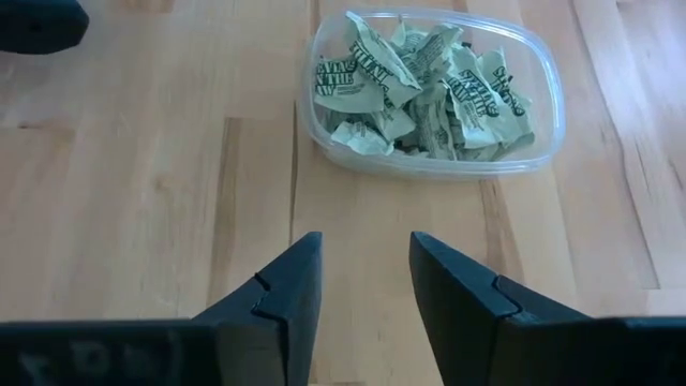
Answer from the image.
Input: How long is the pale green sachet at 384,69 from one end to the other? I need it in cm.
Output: 5.1 cm
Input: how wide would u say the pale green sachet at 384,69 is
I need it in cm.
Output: 2.0 cm
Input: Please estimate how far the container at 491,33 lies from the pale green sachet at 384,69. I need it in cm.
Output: 7.9 cm
